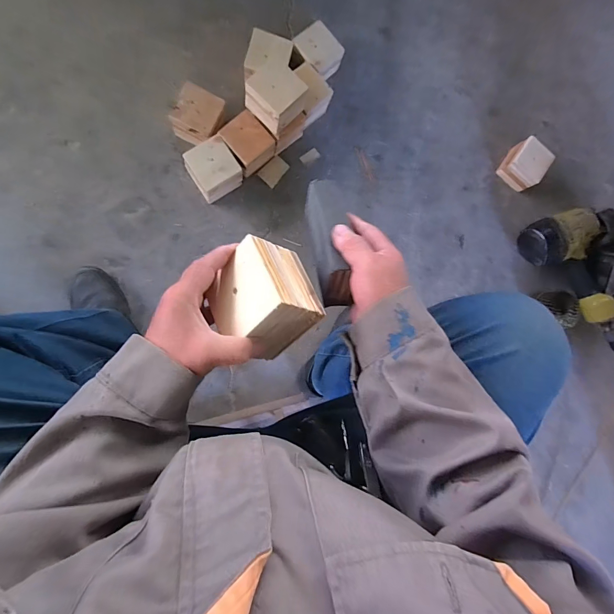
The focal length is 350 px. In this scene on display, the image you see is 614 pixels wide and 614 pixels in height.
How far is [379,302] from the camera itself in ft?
1.147

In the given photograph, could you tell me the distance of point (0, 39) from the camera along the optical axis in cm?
78.7

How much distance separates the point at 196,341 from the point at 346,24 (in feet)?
3.217

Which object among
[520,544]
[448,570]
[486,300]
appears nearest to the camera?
[448,570]

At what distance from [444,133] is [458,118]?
5.3 centimetres

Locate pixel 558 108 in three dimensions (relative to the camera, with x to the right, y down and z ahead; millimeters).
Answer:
(711, -560, 992)

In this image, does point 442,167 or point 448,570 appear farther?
point 442,167

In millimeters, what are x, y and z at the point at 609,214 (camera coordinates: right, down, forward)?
(792, -242, 920)

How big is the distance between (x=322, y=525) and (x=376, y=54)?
107.7 centimetres

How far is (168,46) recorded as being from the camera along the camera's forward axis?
0.835 metres

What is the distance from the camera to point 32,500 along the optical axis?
0.893 ft

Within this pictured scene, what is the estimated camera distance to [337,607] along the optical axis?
19.0 centimetres

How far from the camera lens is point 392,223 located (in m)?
0.884

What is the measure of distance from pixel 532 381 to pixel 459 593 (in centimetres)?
29.6

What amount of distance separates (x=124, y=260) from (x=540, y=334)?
78.4 cm

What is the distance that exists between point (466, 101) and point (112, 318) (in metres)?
1.011

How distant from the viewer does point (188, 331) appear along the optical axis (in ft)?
1.058

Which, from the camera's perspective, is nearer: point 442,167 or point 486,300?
point 486,300

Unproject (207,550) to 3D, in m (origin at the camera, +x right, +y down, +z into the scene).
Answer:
(-0.062, 0.152, 0.219)

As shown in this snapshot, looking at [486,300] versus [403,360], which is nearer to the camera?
[403,360]

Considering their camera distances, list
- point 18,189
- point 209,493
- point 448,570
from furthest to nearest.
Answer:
point 18,189
point 209,493
point 448,570

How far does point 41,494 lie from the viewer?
10.77 inches

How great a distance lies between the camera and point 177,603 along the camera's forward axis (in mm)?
192
